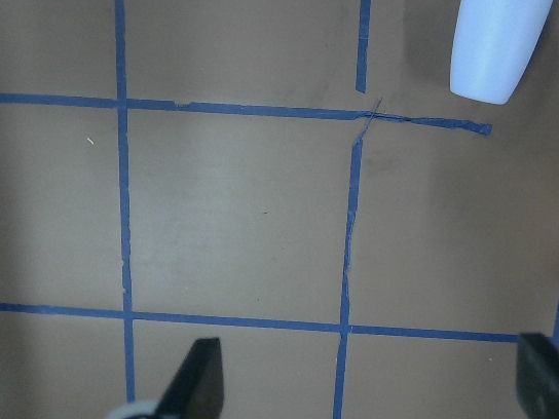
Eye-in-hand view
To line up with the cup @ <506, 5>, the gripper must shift right.
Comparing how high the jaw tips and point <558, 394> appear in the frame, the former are higher.
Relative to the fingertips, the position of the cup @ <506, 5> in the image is higher.
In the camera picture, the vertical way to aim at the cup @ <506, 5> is up.
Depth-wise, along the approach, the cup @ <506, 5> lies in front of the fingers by 10.2 inches.
